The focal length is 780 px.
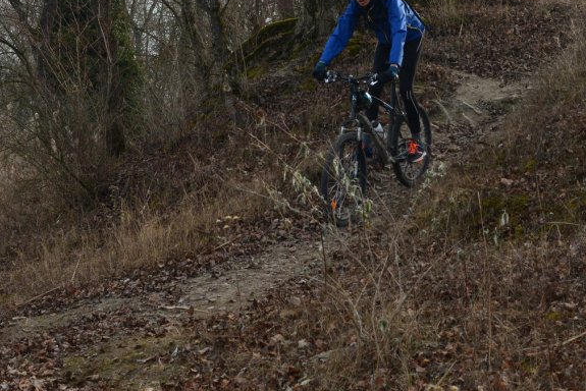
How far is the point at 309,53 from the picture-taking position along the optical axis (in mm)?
13145

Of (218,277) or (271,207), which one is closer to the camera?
(218,277)

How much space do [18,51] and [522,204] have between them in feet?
26.2

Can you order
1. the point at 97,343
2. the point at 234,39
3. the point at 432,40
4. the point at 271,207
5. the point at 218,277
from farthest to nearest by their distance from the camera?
the point at 234,39 → the point at 432,40 → the point at 271,207 → the point at 218,277 → the point at 97,343

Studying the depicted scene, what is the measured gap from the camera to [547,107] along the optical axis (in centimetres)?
930

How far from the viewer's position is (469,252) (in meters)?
6.30

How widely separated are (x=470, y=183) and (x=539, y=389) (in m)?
3.86

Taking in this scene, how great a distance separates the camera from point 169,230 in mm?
8893

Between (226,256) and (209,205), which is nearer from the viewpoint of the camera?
(226,256)

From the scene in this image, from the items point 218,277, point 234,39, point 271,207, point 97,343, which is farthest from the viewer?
point 234,39

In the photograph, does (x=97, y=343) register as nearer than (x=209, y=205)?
Yes

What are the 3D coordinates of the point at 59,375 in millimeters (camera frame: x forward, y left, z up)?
(5701, 1667, -1285)

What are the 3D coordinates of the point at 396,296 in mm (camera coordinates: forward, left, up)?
(5334, -711, -693)

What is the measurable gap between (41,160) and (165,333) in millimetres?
6237

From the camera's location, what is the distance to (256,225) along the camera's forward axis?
884cm

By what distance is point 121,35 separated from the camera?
52.1 ft

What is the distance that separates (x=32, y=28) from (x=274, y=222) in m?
5.27

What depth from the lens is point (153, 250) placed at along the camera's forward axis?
8.66 m

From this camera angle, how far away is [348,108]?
11291 mm

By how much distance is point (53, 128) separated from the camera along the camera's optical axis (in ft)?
37.3

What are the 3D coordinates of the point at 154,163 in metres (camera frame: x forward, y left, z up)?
(12.04, 2.12, 0.49)

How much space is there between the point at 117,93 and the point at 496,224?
29.1ft

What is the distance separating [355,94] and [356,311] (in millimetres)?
3553
